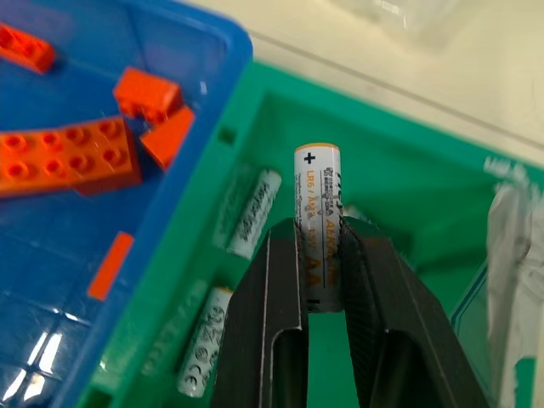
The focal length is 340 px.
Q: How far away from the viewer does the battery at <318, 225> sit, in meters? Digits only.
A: 0.088
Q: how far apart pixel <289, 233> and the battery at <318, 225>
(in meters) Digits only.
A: 0.010
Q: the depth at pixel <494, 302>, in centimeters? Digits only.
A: 10.8
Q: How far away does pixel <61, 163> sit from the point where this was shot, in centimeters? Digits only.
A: 16.7
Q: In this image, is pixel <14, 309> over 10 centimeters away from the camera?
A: yep
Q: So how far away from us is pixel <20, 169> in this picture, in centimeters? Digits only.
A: 16.6
